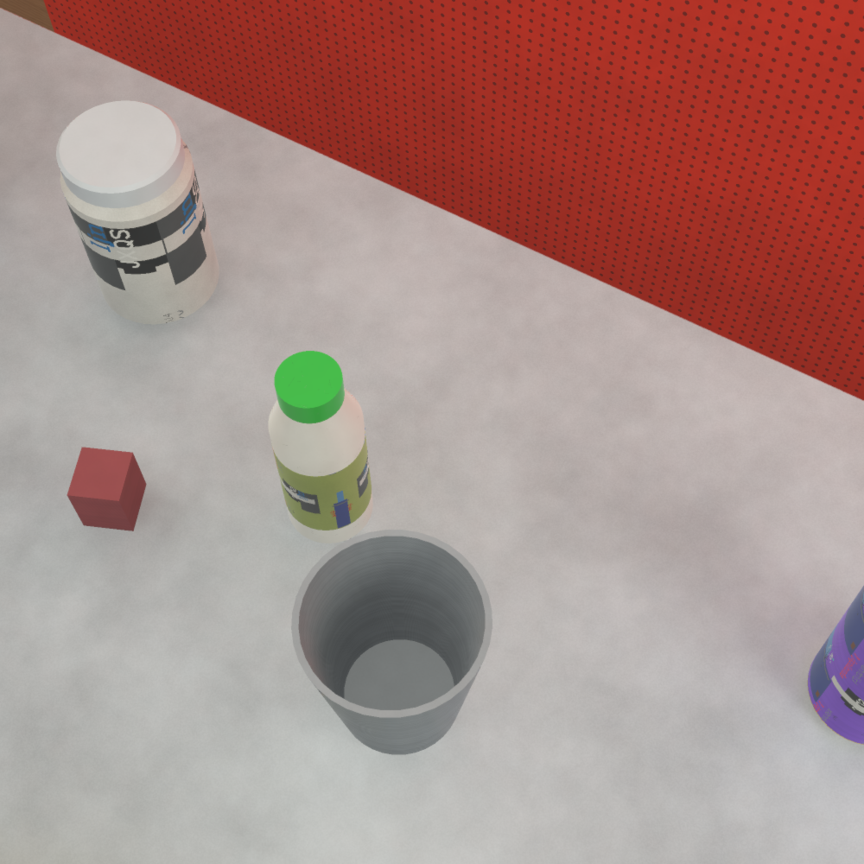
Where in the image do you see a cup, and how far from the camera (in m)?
(393, 636), 0.618 m

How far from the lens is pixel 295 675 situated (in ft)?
2.024

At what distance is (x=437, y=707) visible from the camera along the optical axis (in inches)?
20.23

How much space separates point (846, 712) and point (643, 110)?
539 millimetres

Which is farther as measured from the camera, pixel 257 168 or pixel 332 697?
pixel 257 168

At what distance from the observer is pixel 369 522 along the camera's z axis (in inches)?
25.91

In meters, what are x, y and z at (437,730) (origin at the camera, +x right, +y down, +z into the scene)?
(0.002, 0.132, 0.568)

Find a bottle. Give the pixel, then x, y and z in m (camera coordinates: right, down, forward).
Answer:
(320, 448), at (-0.050, 0.008, 0.576)

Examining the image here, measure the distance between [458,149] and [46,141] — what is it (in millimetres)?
424

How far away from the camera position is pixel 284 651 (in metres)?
0.623

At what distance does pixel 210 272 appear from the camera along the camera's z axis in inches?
28.12

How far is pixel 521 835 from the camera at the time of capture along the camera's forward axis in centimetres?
57.7

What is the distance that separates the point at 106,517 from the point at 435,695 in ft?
0.621

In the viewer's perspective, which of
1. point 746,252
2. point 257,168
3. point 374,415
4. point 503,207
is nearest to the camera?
point 374,415

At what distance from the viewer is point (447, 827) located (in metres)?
0.579

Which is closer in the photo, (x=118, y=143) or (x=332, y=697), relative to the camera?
(x=332, y=697)

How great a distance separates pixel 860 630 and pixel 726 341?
22.6cm

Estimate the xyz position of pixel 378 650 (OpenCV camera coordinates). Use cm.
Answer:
(-2.6, 10.5, 61.9)

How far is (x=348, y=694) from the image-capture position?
23.92 inches
